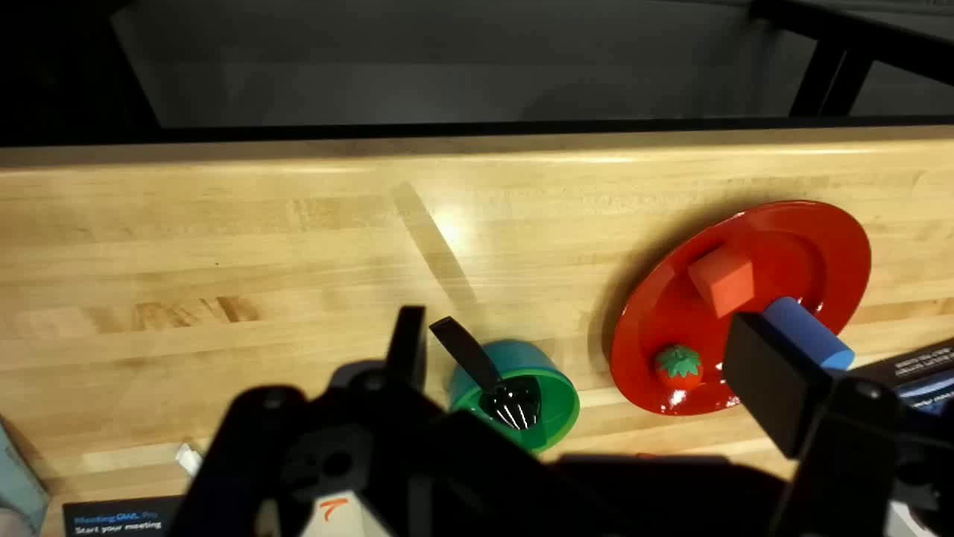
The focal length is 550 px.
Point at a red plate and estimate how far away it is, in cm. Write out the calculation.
Pixel: (803, 239)
Endpoints: (618, 387), (856, 221)
Size in the image = sqrt((856 - 618)^2 + (387 - 221)^2) = 290 px
Physical size: about 25.9 cm
Distance from the camera = focal length * physical size / size in the image = 550 * 25.9 / 290 = 49.1 cm
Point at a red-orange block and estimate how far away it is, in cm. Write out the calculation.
Pixel: (720, 273)
Endpoints: (709, 252), (742, 304)
Size in the image = sqrt((742 - 709)^2 + (304 - 252)^2) = 62 px
Physical size: about 5.2 cm
Distance from the camera = focal length * physical size / size in the image = 550 * 5.2 / 62 = 46.1 cm
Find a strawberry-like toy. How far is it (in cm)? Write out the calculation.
Pixel: (677, 360)
Endpoints: (656, 368), (701, 368)
Size in the image = 701 - 656 = 45 px
Physical size: about 4.2 cm
Distance from the camera = focal length * physical size / size in the image = 550 * 4.2 / 45 = 51.3 cm
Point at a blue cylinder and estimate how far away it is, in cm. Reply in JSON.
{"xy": [790, 318], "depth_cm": 51.3}
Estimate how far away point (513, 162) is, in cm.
39.8
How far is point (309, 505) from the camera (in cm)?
11.1
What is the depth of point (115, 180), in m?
0.343
